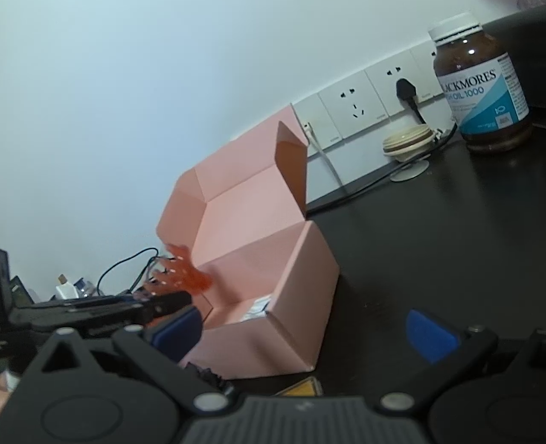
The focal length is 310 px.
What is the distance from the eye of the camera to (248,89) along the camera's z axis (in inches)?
19.62

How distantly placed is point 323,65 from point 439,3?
23.4 centimetres

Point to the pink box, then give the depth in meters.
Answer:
[258,284], 0.315 meters

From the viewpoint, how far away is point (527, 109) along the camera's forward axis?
9.99 inches

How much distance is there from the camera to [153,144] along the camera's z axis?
1.870 ft

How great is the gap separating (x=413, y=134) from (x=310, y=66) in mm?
196

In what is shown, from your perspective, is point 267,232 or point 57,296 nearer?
point 267,232

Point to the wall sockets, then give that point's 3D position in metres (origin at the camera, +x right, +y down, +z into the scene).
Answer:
(354, 107), at (0.126, -0.183, 0.468)

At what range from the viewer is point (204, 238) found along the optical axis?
0.363m

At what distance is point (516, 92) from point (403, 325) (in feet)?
0.934

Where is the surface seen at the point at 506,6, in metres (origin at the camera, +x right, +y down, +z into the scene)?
(0.388, -0.384, 0.332)

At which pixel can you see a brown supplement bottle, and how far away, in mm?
[486,84], 251 mm

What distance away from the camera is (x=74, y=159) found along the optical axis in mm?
624

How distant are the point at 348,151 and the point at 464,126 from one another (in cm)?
21.6

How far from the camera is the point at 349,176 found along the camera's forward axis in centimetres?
51.1

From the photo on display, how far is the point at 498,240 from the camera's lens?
0.187 metres

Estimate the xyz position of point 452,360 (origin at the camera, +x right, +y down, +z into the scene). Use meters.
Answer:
(0.045, 0.035, 0.065)

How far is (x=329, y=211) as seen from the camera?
442 mm

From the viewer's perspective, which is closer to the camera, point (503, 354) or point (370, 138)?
point (503, 354)

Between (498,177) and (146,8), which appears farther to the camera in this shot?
(146,8)
